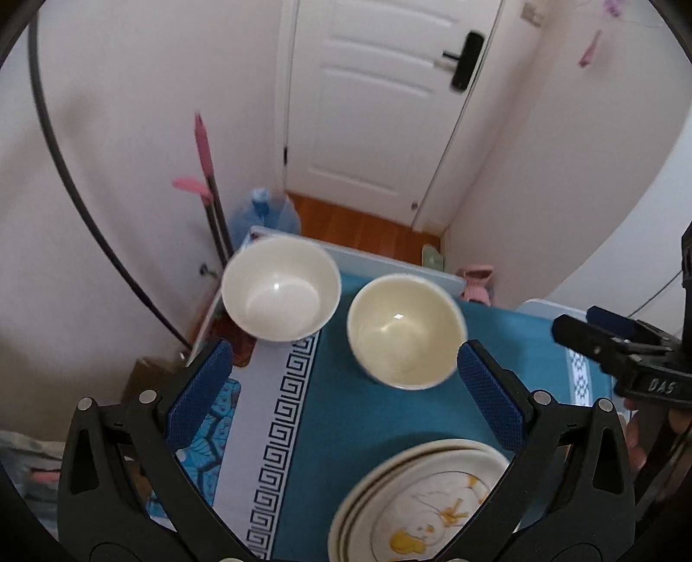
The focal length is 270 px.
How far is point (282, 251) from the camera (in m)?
0.25
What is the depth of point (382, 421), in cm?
21.4
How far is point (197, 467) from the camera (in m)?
0.16
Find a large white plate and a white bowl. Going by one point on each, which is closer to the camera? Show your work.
Large white plate: pixel (411, 494), depth ≈ 15.6 cm
White bowl: pixel (280, 285), depth ≈ 24.8 cm
Comparison: 15.6 < 24.8
Closer: large white plate
